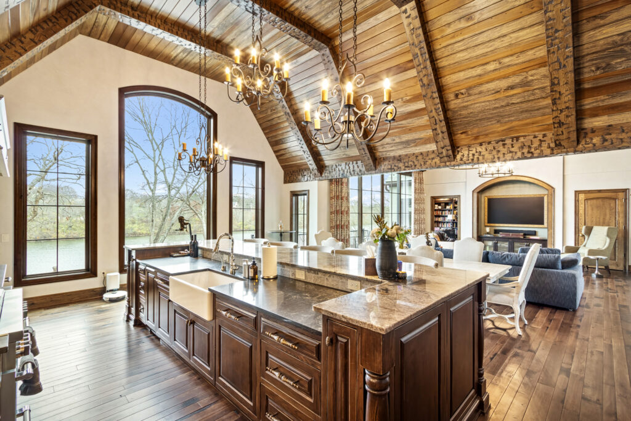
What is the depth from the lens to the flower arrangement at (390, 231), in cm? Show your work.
Edge pixels: (370, 232), (408, 240)
Real size across the view ≈ 25.5 cm
Size in pixels = √((408 − 370)² + (240 − 232)²) = 39 px
Focal length ≈ 290 px
Distance from the camera = focal length × real size ÷ size in pixels = 290 × 25.5 ÷ 39 = 189.6 cm
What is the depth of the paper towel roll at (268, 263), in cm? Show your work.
Edge pixels: (269, 244), (269, 279)
Real size across the view ≈ 30.1 cm
Size in pixels = 279 − 244 = 35 px
Distance from the camera = focal length × real size ÷ size in pixels = 290 × 30.1 ÷ 35 = 249.4 cm
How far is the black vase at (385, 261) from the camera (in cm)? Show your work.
Edge pixels: (386, 239), (386, 279)
Real size across the view ≈ 27.2 cm
Size in pixels = 279 − 239 = 40 px
Distance from the camera = focal length × real size ÷ size in pixels = 290 × 27.2 ÷ 40 = 197.2 cm
